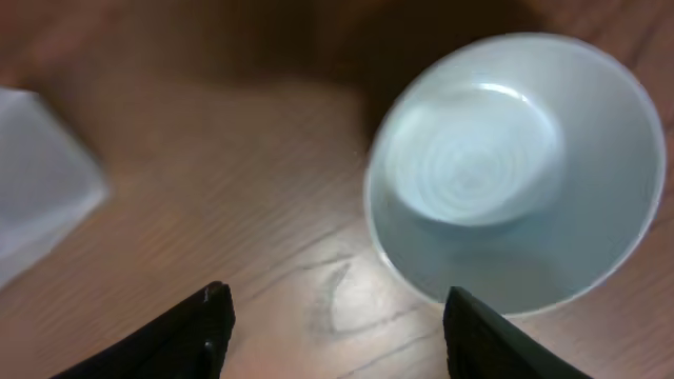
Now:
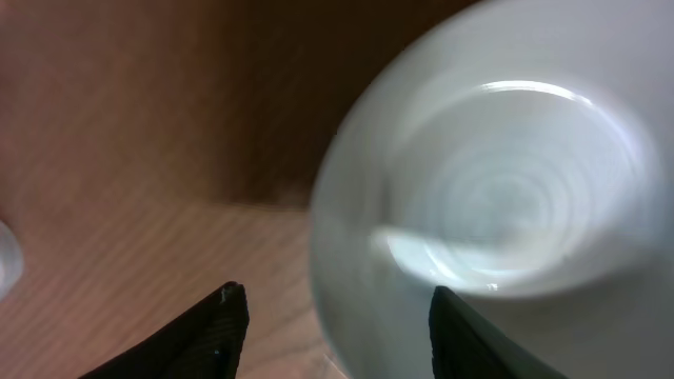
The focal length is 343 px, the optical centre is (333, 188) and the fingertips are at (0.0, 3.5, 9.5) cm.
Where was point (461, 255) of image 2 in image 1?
[443, 198]
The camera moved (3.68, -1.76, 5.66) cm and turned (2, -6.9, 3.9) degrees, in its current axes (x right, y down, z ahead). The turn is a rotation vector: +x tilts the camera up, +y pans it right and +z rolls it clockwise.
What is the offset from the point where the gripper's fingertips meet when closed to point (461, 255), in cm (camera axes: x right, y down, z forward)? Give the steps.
Match in image 1: (443, 198)
Lens distortion: small
With the camera's turn undone = (443, 198) rotated by (-2, 6.9, -3.9) degrees = (492, 201)
Disparity in y = 201 - 255 = -54 px
Pixels from centre = 201 - 188 = 13 px
Depth = (focal length · move down - pixels from centre · move ahead) / disparity = (343 · (-1.76) - 13 · 5.66) / (-54) = (-603.68 - 73.58) / (-54) = -677.26 / (-54) = 12.5 cm
Right of the camera = (x - centre x) · depth / focal length = (461 - 333) · 12.5 / 343 = 4.7 cm
Down from the camera = (y - centre y) · depth / focal length = (255 - 188) · 12.5 / 343 = 2.4 cm
Offset = (right, down, depth) - fingertips = (4.7, 2.4, 12.5) - (0.0, 3.5, 9.5) = (4.7, -1.1, 3.0) cm
If I closed now, would that point be between the fingertips? no
